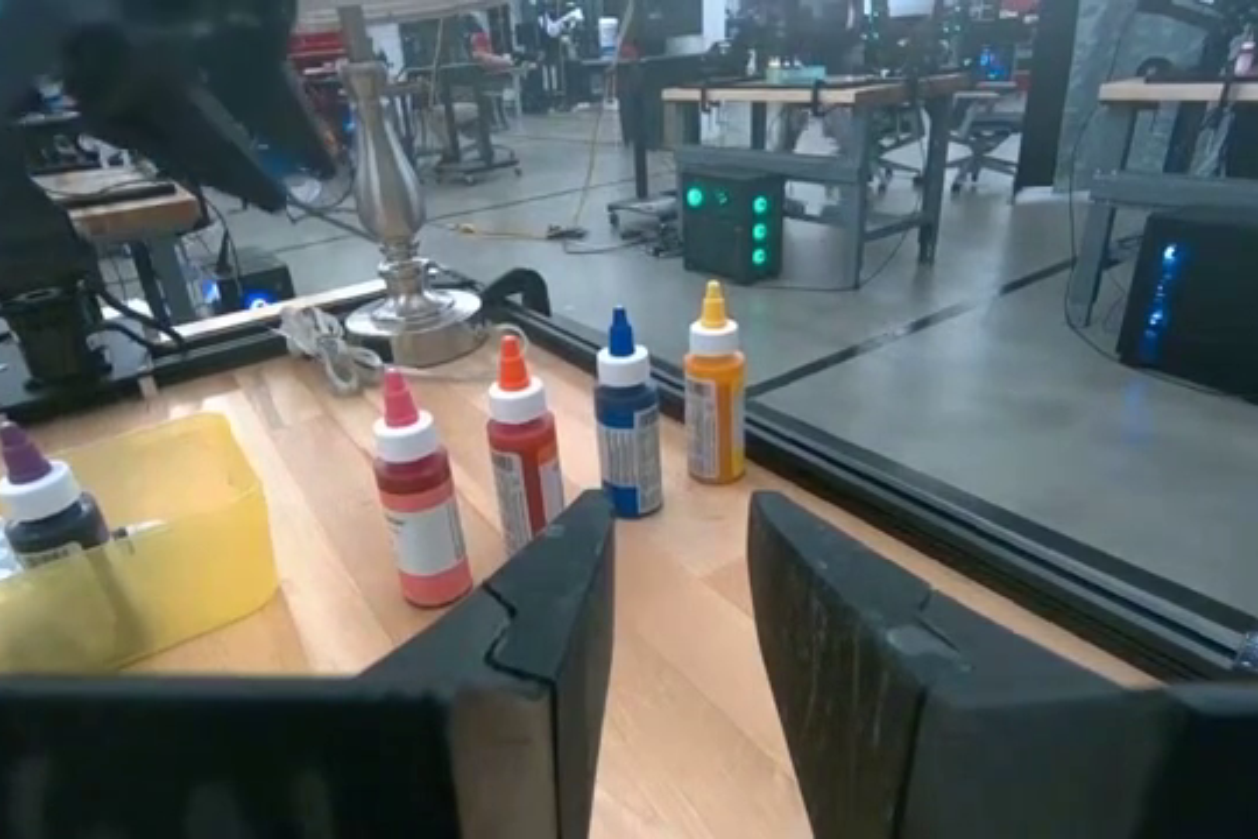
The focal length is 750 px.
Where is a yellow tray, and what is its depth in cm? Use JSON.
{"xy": [133, 595], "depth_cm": 33.4}
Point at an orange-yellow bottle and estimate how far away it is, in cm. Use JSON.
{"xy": [714, 360], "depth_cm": 42.6}
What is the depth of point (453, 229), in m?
4.818
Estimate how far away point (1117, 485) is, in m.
2.159
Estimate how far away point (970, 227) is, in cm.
476.8
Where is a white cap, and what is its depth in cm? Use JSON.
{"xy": [408, 441], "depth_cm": 33.5}
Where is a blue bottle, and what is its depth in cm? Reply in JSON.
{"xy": [627, 399], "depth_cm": 39.9}
